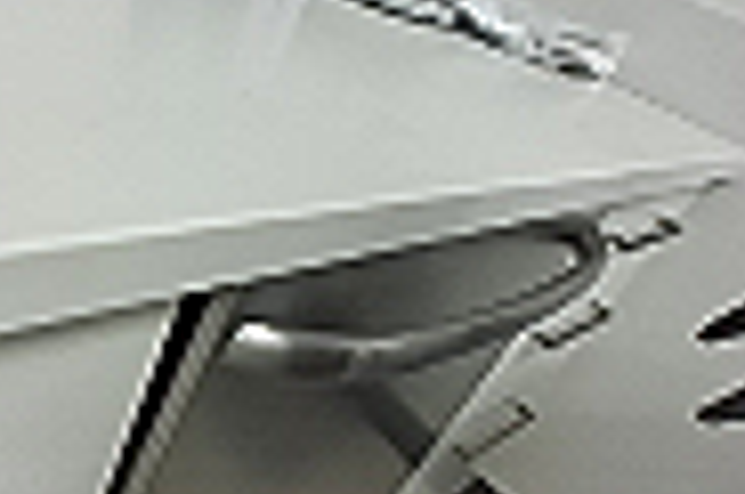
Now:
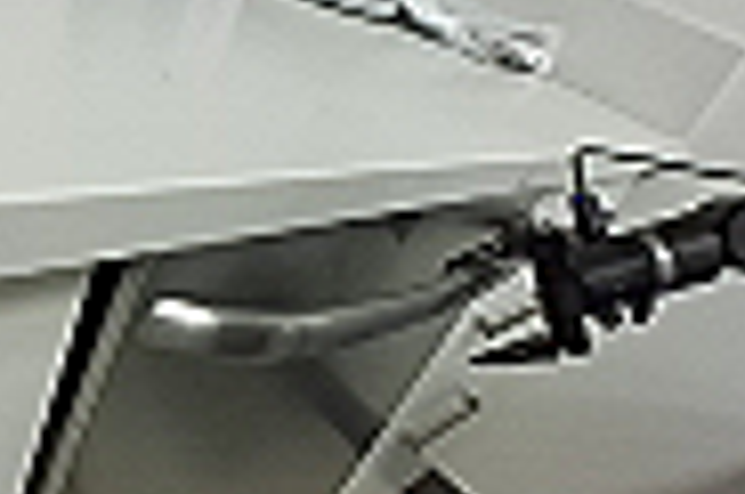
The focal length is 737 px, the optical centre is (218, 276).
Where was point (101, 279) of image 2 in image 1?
[182, 303]
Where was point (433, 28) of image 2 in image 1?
[498, 36]
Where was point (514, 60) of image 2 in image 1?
[578, 69]
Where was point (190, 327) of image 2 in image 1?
[266, 351]
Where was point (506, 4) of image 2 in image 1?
[568, 7]
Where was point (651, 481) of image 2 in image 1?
out of view
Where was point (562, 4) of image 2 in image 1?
[628, 7]
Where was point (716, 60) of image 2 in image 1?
out of view
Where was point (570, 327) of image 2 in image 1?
moved
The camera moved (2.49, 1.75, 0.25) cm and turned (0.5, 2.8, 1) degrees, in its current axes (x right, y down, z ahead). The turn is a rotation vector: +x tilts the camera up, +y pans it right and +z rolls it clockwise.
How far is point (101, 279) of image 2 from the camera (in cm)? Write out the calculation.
In image 1: (182, 303)
Lens distortion: small
With the camera's turn undone = (182, 303) rotated by (-0.5, -2.8, -1) degrees = (146, 310)
Parallax in x = 146 - 101 = 45 px
Pixels from centre = 146 - 218 = -72 px
Depth = (focal length * move right - pixels from centre * move ahead) / parallax = (737 * 2.49 - (-72) * 0.25) / 45 = (1835.13 - (-18)) / 45 = 1853.13 / 45 = 41.2 cm
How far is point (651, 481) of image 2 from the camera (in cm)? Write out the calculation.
In image 1: out of view, so can't triangulate
Depth ~ 127.5 cm
